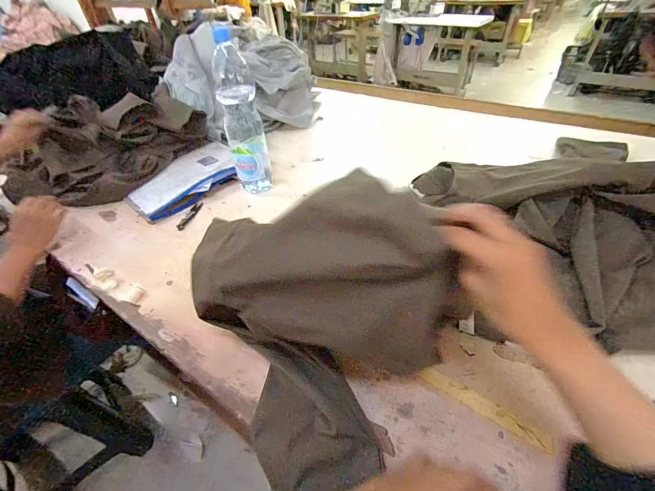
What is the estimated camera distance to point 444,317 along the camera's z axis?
1.506 ft

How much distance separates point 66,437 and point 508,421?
123.7 centimetres

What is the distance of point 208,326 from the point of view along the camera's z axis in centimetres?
47.9

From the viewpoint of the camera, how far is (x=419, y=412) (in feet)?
1.255

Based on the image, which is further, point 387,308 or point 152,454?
point 152,454

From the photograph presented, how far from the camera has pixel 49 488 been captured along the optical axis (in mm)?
880

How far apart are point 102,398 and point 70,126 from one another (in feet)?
2.880

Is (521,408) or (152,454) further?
(152,454)

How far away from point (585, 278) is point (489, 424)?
287mm

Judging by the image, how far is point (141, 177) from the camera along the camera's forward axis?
0.806 metres

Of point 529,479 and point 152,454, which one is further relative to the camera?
point 152,454

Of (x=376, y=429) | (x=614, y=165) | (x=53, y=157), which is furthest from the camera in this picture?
(x=53, y=157)

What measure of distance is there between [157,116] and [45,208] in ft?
1.289

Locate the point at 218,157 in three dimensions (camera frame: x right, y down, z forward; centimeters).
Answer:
(-30.5, -24.6, 85.8)

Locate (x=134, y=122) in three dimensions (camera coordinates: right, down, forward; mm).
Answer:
(-527, -337, 837)

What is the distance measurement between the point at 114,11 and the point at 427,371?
288.4 cm

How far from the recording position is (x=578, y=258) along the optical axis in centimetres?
50.5

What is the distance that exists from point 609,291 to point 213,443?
1.117m

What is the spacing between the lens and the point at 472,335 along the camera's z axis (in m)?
0.450

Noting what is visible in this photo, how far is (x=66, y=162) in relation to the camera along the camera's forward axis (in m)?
0.791

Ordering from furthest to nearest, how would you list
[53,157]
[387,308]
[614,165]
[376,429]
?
[53,157]
[614,165]
[376,429]
[387,308]

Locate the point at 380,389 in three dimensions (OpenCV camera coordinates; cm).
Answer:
(7.1, 19.2, 40.8)

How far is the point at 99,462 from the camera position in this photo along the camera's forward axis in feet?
3.096
